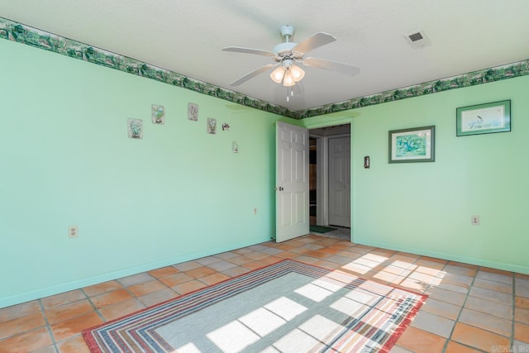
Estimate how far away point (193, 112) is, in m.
3.447
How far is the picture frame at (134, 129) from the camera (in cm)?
292.4
